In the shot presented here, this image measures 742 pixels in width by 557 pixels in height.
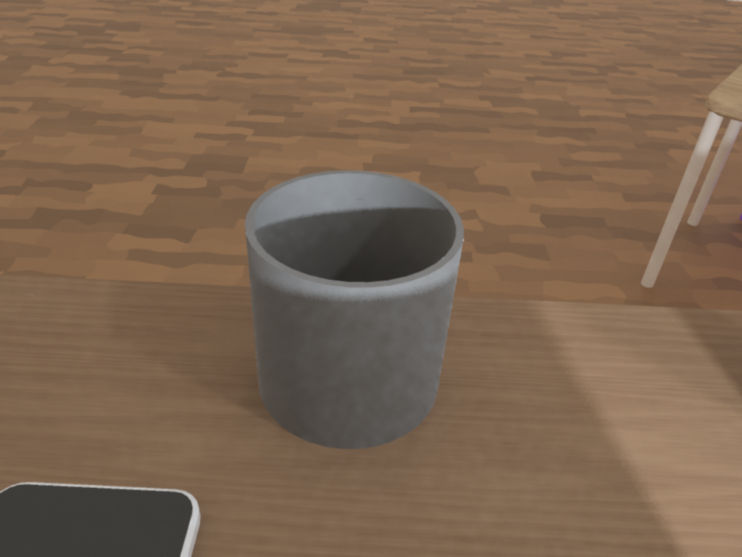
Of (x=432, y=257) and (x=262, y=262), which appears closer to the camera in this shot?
(x=262, y=262)

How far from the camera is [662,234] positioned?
54.47 inches

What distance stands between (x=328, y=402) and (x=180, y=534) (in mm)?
71

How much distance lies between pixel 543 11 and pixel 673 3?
3.344 feet

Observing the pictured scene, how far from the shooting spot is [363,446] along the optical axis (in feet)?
0.859

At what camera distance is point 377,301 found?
0.702 feet

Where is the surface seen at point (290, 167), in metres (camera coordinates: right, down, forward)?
(-0.243, -0.336, 1.859)

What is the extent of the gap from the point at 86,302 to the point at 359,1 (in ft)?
11.829

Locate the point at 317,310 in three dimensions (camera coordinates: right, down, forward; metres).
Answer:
(-0.019, 0.011, 0.217)

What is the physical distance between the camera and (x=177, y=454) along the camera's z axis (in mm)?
255

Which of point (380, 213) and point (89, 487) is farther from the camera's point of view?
point (380, 213)

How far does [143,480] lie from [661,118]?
251.0 centimetres

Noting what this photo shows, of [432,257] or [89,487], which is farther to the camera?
[432,257]

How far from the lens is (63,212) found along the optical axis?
1596mm

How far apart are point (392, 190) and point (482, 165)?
172.6 cm

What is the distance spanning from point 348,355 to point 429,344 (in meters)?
0.035

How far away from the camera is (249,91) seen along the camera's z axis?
233.9 centimetres

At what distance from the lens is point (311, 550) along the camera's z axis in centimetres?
22.5

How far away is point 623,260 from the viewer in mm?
1552

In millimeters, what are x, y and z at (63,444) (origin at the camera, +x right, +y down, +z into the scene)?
(-129, 69, 257)

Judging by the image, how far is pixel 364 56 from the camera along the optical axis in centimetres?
275.5
